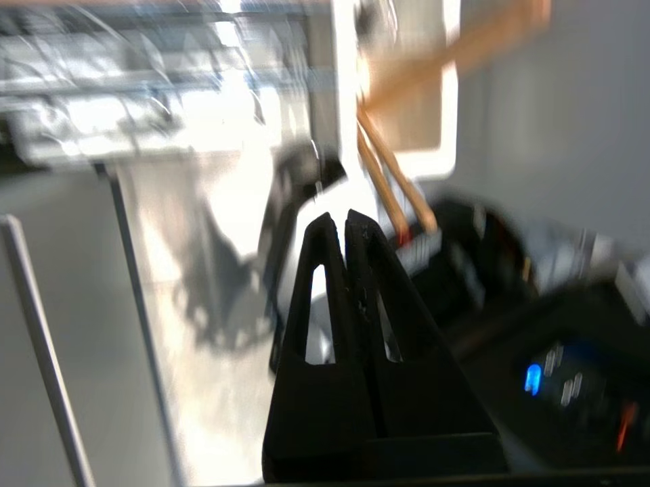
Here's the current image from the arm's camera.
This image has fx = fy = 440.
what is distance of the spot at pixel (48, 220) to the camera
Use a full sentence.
From where the picture was taken, the spot at pixel (48, 220) is about 47.5 centimeters away.

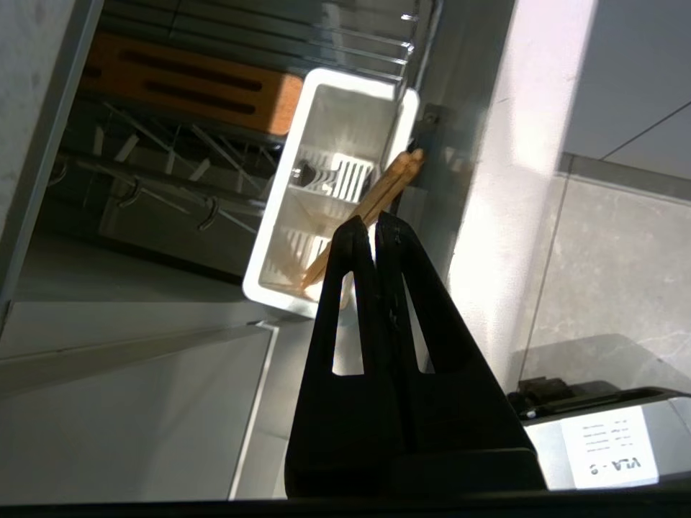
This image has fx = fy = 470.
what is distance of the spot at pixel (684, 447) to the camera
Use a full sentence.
From where the picture was taken, the spot at pixel (684, 447) is about 58.5 centimeters away.

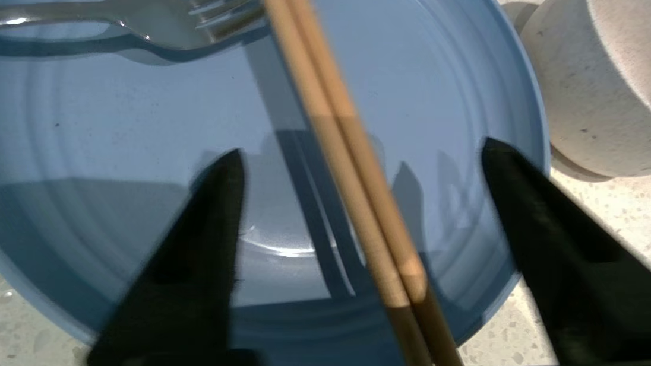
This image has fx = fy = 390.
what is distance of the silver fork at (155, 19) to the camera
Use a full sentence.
From where the picture was taken, the silver fork at (155, 19) is about 14.1 centimeters away.

